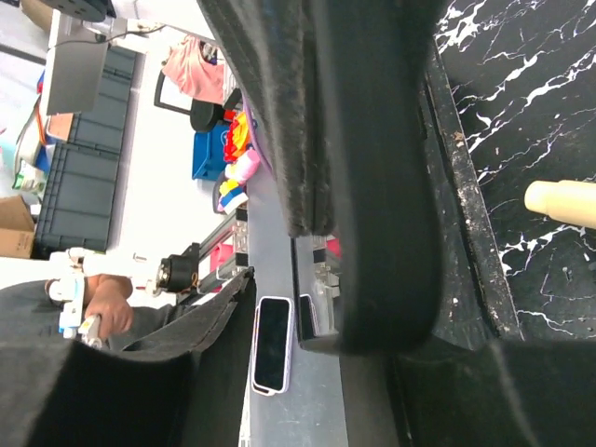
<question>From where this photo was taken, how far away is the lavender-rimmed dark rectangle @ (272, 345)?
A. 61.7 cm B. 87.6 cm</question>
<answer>A</answer>
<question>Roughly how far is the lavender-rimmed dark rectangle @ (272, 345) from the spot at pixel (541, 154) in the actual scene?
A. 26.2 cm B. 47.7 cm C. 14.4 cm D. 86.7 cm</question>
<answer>B</answer>
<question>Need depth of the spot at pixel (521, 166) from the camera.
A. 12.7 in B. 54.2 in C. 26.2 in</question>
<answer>A</answer>
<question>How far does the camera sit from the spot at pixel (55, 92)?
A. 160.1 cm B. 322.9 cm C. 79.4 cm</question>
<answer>C</answer>
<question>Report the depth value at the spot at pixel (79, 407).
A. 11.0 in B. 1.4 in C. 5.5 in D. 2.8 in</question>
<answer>B</answer>
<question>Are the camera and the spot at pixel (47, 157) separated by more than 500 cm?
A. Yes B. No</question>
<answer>B</answer>
